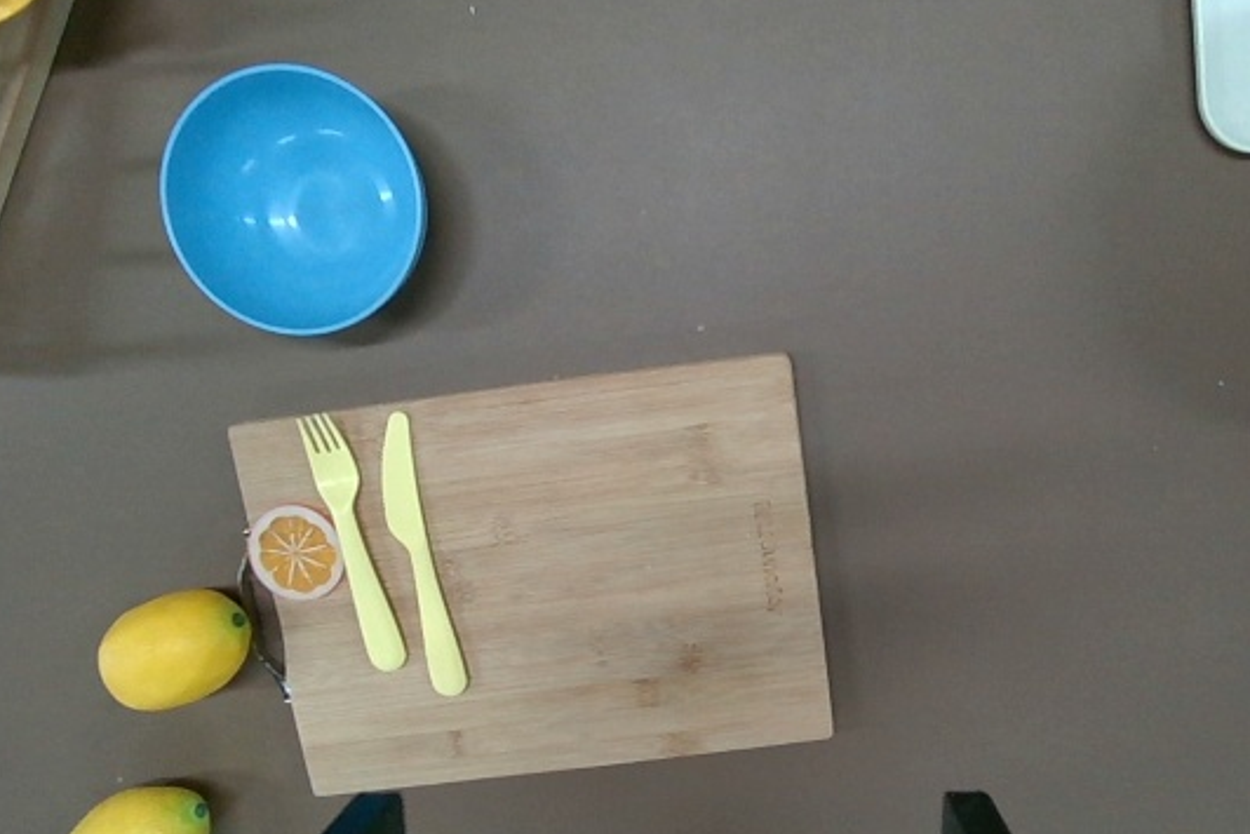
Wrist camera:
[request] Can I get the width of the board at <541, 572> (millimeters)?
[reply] 326 millimeters
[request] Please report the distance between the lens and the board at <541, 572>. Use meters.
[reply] 0.542 meters
